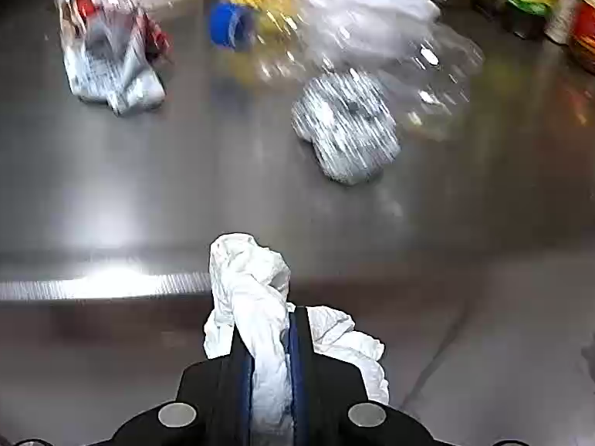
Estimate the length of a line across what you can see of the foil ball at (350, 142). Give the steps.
Real span: about 5.6 cm
Edges: (327, 73), (363, 181)
Span in the image = sqrt((363 - 327)^2 + (181 - 73)^2) = 114 px
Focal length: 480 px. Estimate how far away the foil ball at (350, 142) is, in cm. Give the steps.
Distance = focal length * real span / span in the image = 480 * 5.6 / 114 = 23.6 cm
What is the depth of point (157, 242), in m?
0.191
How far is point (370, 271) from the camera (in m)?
0.187
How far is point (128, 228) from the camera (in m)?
0.196
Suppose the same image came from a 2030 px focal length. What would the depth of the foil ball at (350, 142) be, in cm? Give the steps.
Distance = focal length * real span / span in the image = 2030 * 5.6 / 114 = 99.7 cm
